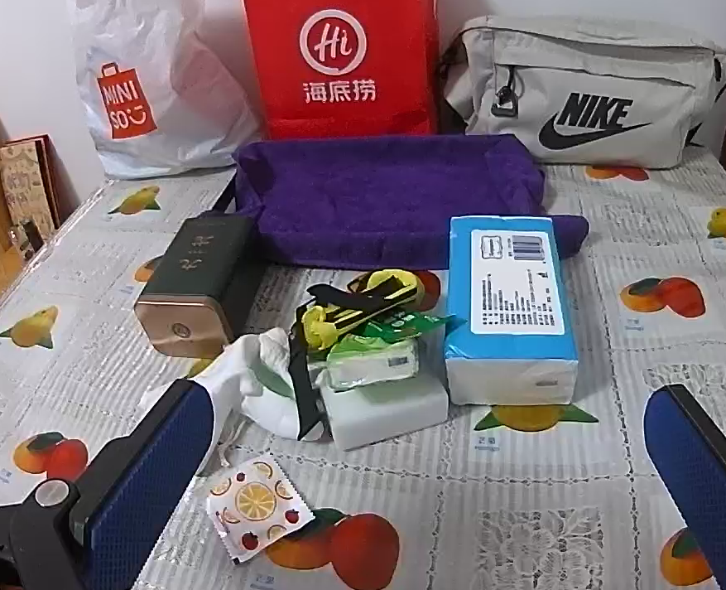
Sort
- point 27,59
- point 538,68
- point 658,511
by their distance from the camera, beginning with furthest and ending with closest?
point 27,59 > point 538,68 > point 658,511

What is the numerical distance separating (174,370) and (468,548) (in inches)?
10.88

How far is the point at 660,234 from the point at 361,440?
378 millimetres

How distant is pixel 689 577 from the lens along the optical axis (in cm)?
22.8

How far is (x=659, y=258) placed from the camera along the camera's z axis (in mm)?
443

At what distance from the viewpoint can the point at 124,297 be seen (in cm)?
49.6

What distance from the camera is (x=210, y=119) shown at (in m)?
0.622

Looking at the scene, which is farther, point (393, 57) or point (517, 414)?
point (393, 57)

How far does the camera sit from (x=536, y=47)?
1.731 feet

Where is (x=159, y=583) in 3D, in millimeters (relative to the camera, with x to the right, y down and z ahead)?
(-137, 189, 276)

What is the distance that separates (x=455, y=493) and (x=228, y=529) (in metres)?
0.150

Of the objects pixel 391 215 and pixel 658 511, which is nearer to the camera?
pixel 658 511

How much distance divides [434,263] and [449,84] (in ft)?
0.946

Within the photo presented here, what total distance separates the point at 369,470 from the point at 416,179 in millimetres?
367

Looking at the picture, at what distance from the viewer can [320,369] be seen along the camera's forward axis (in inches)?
13.95

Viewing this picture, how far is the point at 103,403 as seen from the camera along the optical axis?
390 mm

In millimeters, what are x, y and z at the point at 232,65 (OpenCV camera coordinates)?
(-214, -350, 724)

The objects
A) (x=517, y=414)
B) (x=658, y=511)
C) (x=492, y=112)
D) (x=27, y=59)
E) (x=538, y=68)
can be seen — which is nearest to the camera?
(x=658, y=511)

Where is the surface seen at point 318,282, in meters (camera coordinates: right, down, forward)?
(-0.042, -0.011, 0.479)

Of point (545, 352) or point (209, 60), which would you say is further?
point (209, 60)

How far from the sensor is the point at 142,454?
0.084 meters

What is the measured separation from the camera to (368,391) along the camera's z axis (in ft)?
1.094

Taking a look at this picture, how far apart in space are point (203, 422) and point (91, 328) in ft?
1.406
